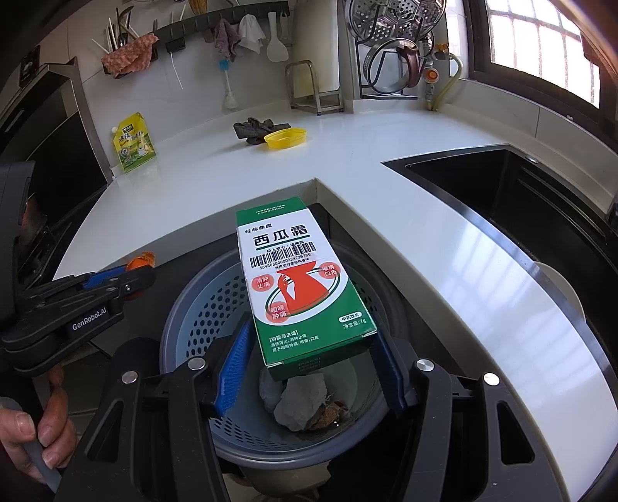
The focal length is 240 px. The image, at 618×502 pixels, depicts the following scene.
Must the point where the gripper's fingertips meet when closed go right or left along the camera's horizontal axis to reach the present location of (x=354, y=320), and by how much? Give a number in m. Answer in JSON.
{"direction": "right", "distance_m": 0.019}

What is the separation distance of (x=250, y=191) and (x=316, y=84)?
0.440 m

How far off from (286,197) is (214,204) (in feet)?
0.293

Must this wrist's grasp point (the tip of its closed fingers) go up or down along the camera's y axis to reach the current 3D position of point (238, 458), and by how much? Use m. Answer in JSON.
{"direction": "down", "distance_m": 0.122}

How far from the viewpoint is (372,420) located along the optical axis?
0.152 m

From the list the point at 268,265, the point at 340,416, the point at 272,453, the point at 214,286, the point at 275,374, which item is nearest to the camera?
the point at 275,374

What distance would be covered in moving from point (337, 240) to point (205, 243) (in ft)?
0.571

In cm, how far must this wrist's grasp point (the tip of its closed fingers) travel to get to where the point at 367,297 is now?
15.8

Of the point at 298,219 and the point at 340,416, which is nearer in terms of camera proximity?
the point at 298,219

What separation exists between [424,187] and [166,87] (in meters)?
0.780

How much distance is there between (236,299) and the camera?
1.110 feet

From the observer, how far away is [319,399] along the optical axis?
0.337 metres

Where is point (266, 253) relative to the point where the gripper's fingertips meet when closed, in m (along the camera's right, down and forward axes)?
(-0.026, -0.042, 0.004)

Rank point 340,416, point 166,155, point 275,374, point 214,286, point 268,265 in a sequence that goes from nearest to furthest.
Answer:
point 275,374 < point 268,265 < point 214,286 < point 340,416 < point 166,155

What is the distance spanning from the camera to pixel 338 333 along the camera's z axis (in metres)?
0.099

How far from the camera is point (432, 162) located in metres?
0.296

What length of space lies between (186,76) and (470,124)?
33.91 inches

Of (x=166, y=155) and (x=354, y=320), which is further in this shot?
(x=166, y=155)

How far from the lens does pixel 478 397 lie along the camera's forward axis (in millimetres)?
56

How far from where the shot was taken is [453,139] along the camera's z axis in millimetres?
368

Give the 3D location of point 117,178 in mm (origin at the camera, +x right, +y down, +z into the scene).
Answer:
(-624, -275, 545)

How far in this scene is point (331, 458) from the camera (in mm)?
138

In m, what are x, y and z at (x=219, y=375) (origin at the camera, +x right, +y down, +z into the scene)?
(-0.031, 0.039, 0.071)

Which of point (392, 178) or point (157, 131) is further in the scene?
point (157, 131)

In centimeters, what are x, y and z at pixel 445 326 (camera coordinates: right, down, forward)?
(9.6, 4.4, 14.5)

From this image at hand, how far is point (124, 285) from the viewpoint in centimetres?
12.6

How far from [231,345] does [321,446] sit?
0.129m
